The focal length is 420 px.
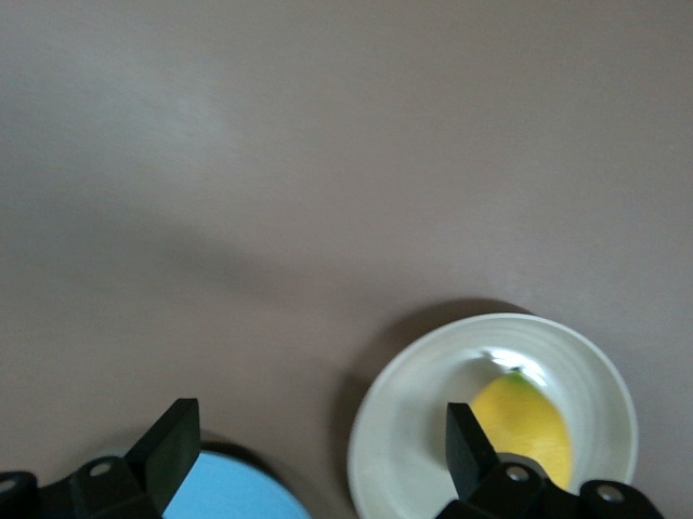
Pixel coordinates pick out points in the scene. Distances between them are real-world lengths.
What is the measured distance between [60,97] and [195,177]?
9.5cm

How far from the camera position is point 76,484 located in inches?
3.85

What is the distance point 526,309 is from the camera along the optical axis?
297 millimetres

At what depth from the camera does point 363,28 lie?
26.7 cm

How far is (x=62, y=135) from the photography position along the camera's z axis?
262mm

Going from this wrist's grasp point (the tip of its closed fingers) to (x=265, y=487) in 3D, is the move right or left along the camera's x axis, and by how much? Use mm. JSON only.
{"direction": "left", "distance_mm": 46}

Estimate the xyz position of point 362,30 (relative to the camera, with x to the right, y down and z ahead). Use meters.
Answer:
(0.008, -0.150, 0.267)

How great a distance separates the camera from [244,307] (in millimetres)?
283

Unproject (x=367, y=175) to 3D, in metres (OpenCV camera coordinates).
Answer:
(0.012, -0.059, 0.278)

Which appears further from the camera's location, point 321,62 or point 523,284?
point 523,284

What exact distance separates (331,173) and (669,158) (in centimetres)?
23.7

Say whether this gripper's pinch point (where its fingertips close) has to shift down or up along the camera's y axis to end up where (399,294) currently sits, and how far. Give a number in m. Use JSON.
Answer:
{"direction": "up", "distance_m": 0.041}

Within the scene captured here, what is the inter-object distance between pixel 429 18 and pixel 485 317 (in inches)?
7.71

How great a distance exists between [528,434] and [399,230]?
14.9 cm

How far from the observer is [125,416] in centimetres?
28.6

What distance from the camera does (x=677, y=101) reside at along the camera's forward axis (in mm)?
287

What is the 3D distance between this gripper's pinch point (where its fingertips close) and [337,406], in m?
0.136

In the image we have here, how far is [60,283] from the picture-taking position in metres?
0.272

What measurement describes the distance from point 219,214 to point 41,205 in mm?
112

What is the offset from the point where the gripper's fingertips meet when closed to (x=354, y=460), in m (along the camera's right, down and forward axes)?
(0.013, 0.068, 0.112)

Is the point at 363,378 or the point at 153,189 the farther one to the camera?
the point at 363,378

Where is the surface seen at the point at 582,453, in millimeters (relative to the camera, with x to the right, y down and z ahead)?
(166, 135, 297)

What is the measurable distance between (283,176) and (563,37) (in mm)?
208

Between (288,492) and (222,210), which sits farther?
(288,492)

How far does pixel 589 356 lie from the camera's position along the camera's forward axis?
0.916 feet
